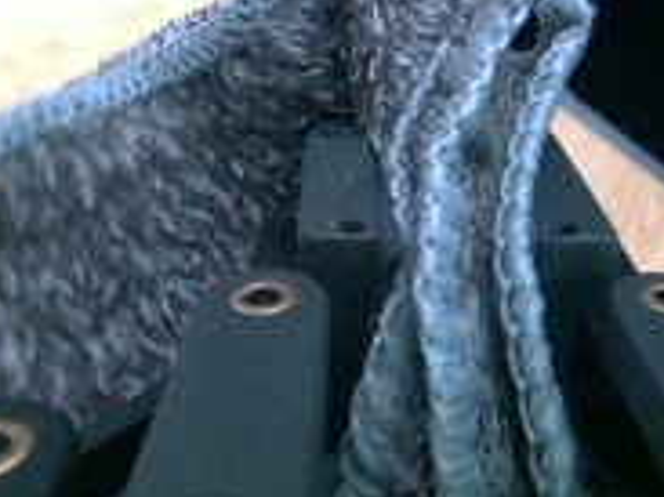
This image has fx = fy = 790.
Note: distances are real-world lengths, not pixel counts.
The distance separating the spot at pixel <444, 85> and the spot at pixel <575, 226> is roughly 25 mm.
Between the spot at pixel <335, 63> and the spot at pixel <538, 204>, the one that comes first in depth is the spot at pixel <538, 204>.
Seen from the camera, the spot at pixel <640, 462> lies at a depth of 69 mm.
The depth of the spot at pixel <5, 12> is 363 mm.
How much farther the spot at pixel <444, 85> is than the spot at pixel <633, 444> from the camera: 27 mm.
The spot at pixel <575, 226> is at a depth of 85 mm.
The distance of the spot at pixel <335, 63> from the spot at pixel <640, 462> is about 76 mm.
